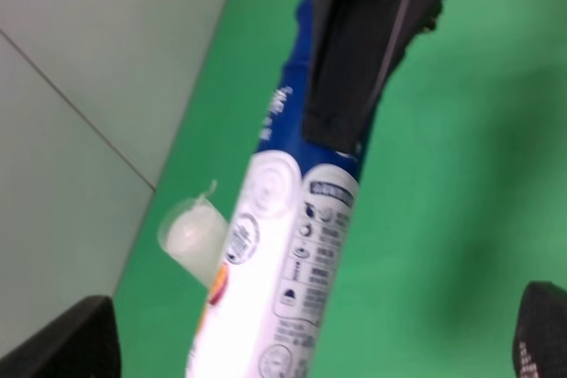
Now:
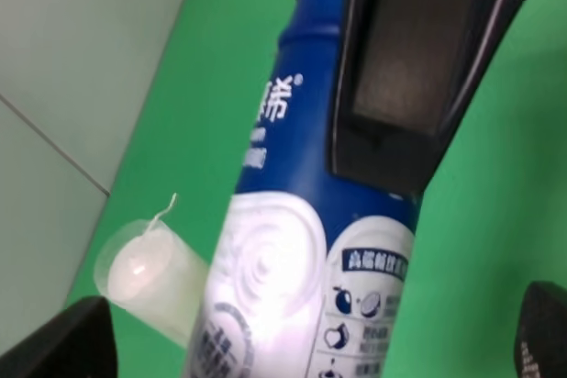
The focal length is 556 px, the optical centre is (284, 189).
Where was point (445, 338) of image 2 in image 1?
[433, 287]
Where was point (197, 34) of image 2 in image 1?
[247, 58]
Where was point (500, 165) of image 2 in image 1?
[483, 164]
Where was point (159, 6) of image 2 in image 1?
[215, 34]
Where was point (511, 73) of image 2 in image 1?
[496, 95]
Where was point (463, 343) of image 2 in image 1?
[446, 291]
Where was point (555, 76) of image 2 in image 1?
[529, 98]
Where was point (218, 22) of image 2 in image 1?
[265, 49]
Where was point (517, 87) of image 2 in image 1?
[500, 106]
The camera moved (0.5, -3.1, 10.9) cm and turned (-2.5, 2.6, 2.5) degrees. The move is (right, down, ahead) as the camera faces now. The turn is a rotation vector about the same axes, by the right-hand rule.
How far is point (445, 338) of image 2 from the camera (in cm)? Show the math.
In image 1: (433, 287)
Lens distortion: small
Corrected for the turn = (433, 287) rotated by (2.5, -2.6, -2.5) degrees = (409, 255)
Disparity in y = 255 − 338 = -83 px
Pixels from centre = 255 − 189 = 66 px
Depth = (focal length × move down − pixels from centre × move ahead) ÷ disparity = (556 × (-3.1) − 66 × 10.9) ÷ (-83) = (-1723.6 − 719.4) ÷ (-83) = -2443 ÷ (-83) = 29.4 cm
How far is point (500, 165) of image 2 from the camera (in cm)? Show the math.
In image 1: (483, 164)
Lens distortion: small
Corrected for the turn = (483, 164) rotated by (2.5, -2.6, -2.5) degrees = (454, 132)
Disparity in x = 454 − 500 = -46 px
Pixels from centre = 454 − 284 = 170 px
Depth = (focal length × move right − pixels from centre × move ahead) ÷ disparity = (556 × 0.5 − 170 × 10.9) ÷ (-46) = (278 − 1853) ÷ (-46) = -1575 ÷ (-46) = 34.2 cm
